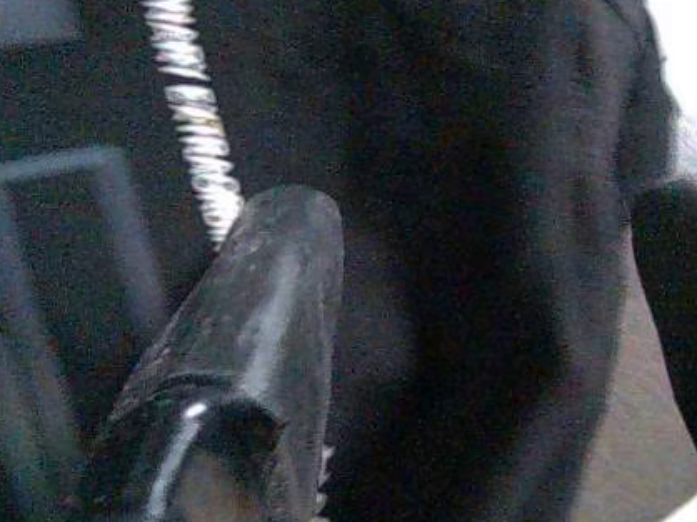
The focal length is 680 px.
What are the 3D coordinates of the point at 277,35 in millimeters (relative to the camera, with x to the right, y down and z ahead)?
(-13, -41, 123)

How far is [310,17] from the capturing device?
12.1 centimetres

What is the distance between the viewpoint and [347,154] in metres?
0.123

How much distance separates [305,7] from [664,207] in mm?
72

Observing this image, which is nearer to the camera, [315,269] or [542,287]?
[315,269]

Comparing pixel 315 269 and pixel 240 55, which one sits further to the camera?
pixel 240 55

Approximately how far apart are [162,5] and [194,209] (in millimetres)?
37

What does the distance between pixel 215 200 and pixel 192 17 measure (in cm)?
3.3

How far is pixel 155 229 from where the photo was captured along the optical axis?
0.126 meters

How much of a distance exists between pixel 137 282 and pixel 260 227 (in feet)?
0.185

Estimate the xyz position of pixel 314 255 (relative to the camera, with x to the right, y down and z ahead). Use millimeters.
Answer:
(-4, -1, 76)

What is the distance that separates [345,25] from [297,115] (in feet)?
0.060

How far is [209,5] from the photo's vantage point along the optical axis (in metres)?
0.123

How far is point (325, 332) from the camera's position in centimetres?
7.7

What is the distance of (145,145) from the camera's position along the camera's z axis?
0.126 m

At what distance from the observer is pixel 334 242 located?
8.6cm

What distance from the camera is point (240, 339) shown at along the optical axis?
0.061 metres

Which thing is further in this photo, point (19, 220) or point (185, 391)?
point (19, 220)

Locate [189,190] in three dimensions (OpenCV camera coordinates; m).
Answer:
(-0.029, -0.013, 0.126)

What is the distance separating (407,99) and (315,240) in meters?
0.049

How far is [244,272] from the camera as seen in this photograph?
70mm
